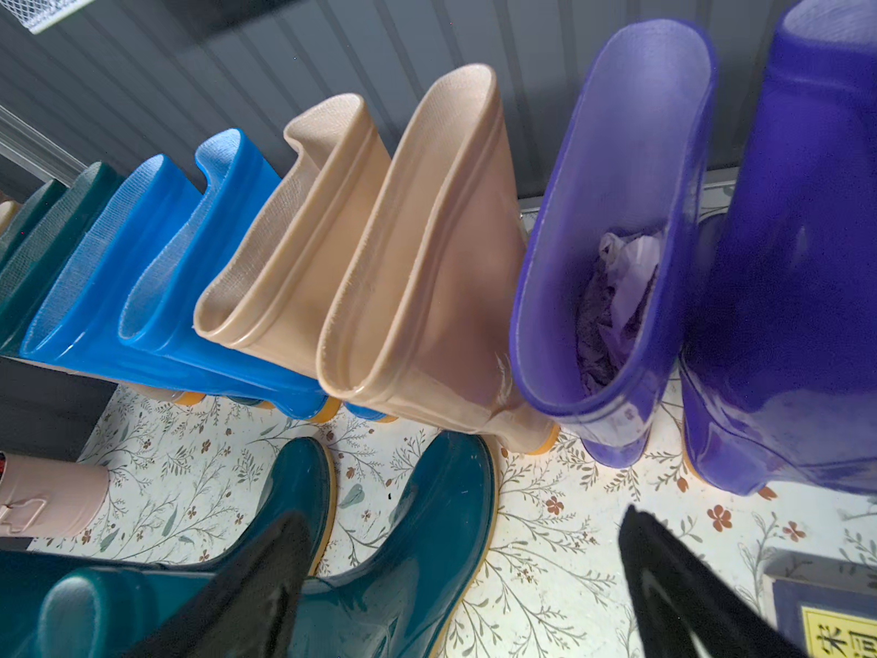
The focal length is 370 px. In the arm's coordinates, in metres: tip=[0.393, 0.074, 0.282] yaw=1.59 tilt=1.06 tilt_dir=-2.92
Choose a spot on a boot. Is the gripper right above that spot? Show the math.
Boot: at (264, 305)
Where the gripper would land: (575, 561)
Offset right in the picture ≈ -0.110 m
Offset up in the picture ≈ 0.094 m
Picture right, in the arm's axes = (cos(yaw), sin(yaw)) = (cos(1.59), sin(1.59)) = (-0.019, 1.000)
Picture up, in the arm's axes = (-sin(yaw), cos(yaw)) = (-1.000, -0.019)
Move = offset right · picture right + offset up · picture up = -0.110 · (-0.019, 1.000) + 0.094 · (-1.000, -0.019) = (-0.092, -0.112) m
New position = tip + move = (0.393, 0.074) + (-0.092, -0.112) = (0.301, -0.038) m
Length of the move = √((-0.092)² + (-0.112)²) = 0.145 m
Lined up (within 0.02 m)? 0.145 ≥ 0.02, so no
